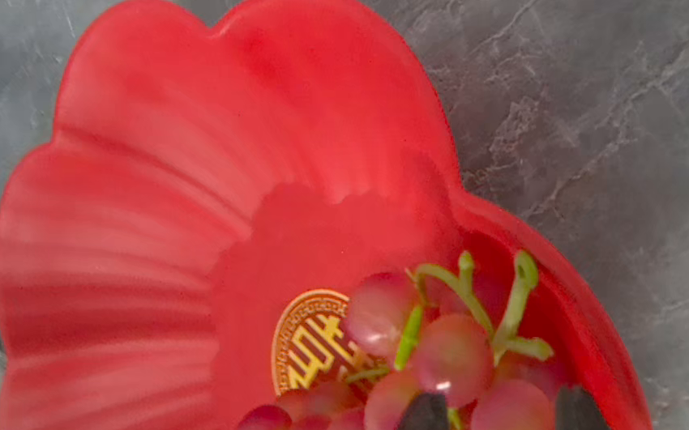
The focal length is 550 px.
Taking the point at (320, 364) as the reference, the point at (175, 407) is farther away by 4.7 centimeters.
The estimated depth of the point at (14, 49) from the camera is 35.1 centimeters.
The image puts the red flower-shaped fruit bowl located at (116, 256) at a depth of 25.0 centimeters.
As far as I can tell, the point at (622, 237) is 13.9 centimeters from the camera.
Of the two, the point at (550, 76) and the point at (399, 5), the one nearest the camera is the point at (550, 76).
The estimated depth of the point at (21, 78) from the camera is 34.9 centimeters.
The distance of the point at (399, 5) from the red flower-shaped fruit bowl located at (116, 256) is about 14.6 centimeters.
